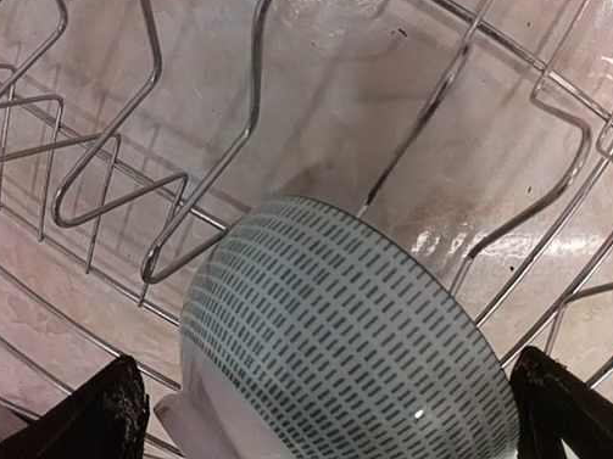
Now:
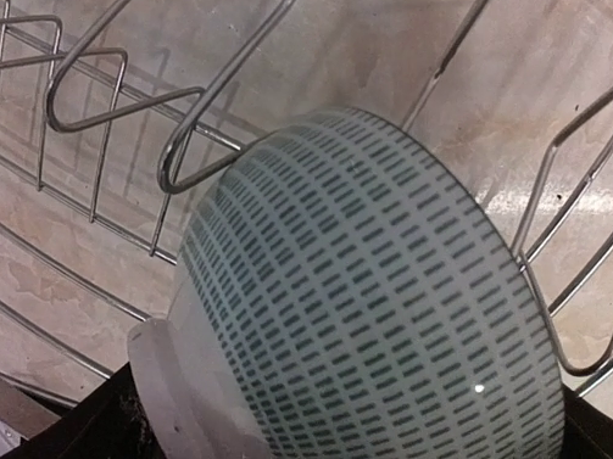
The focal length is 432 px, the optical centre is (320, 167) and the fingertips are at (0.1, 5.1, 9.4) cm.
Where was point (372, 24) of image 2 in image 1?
[339, 115]
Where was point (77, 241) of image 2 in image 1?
[72, 284]
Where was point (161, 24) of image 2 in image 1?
[152, 102]
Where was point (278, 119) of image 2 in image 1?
[255, 195]
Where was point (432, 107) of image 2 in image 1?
[391, 190]
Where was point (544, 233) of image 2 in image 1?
[492, 301]
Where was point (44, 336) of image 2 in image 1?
[35, 368]
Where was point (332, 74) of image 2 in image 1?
[302, 157]
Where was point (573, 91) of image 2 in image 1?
[526, 175]
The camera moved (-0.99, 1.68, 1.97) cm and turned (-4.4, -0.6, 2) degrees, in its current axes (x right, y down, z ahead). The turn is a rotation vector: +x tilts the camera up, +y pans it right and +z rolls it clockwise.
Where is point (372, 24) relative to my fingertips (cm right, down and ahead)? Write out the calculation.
In image 1: (339, 115)
Lens distortion: too large to triangulate
Depth ≈ 14.5 cm
Right of the camera ≈ 1.8 cm
Down from the camera ≈ -5.0 cm
From the fingertips = (right, down, depth) - fingertips = (1.8, -5.0, 14.5) - (0.1, 5.1, 9.4) = (1.7, -10.1, 5.1) cm
Between the fingers? no
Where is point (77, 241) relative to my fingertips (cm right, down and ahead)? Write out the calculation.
In image 1: (72, 284)
Lens distortion: too large to triangulate
Depth ≈ 20.4 cm
Right of the camera ≈ -13.1 cm
Down from the camera ≈ 4.0 cm
From the fingertips = (right, down, depth) - fingertips = (-13.1, 4.0, 20.4) - (0.1, 5.1, 9.4) = (-13.2, -1.1, 11.0) cm
Between the fingers? no
